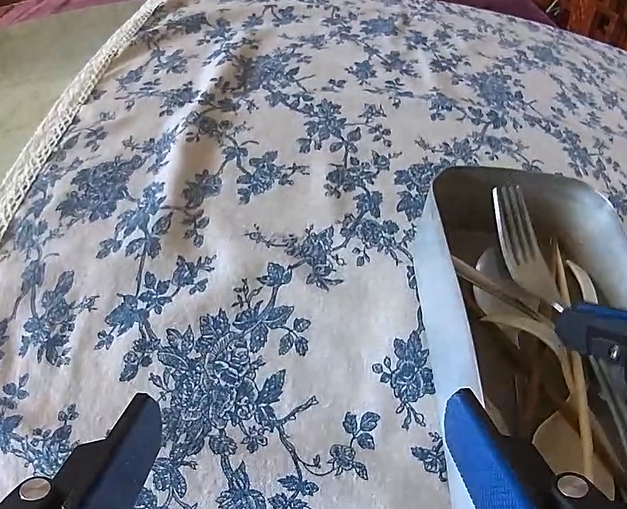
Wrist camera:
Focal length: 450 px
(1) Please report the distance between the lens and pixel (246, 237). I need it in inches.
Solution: 10.2 in
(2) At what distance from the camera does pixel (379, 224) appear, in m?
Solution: 0.273 m
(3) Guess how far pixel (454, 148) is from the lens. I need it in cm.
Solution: 33.2 cm
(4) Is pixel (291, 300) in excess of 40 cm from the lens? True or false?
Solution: False
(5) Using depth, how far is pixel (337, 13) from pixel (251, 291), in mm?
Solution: 435 mm
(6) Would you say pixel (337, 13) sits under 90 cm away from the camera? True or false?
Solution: True
